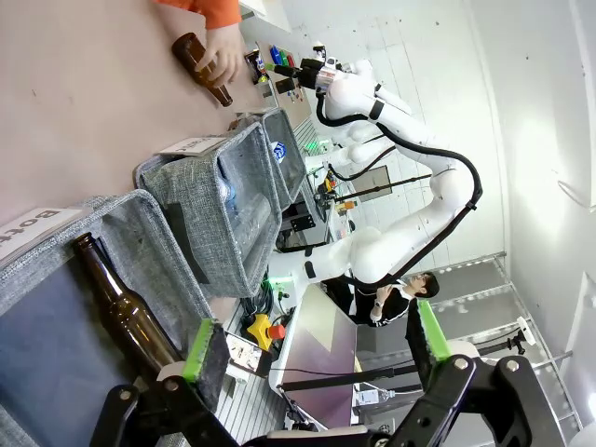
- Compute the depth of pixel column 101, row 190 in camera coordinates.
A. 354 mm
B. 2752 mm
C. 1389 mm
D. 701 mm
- A
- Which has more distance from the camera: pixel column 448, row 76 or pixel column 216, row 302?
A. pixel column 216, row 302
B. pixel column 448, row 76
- B
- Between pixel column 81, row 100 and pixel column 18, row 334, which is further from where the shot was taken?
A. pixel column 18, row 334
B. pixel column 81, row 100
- B
